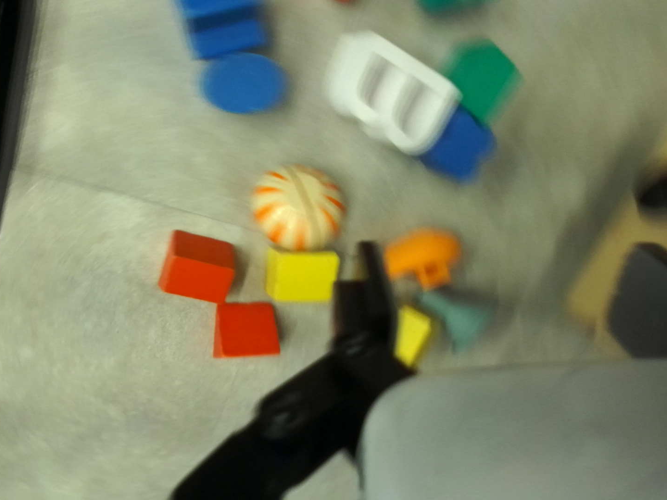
i need the depth for pixel (x=187, y=345)
In inches, please. Format: JSON
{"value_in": 13.6}
How far into the scene is the striped pumpkin at (x=298, y=208), counting from the camera, in inches? Format: JSON
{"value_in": 11.5}
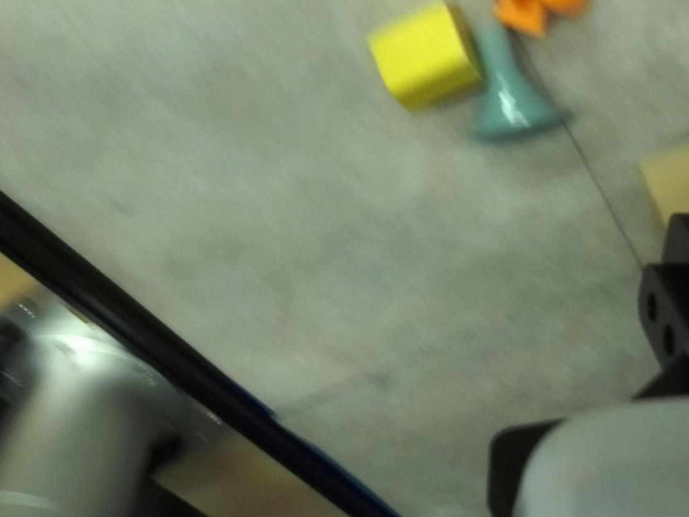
i need the depth for pixel (x=654, y=104)
In inches, please. Format: JSON
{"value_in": 13.3}
How far into the scene is pixel (x=582, y=160), counting from the camera, in inches? Format: JSON
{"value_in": 14.4}
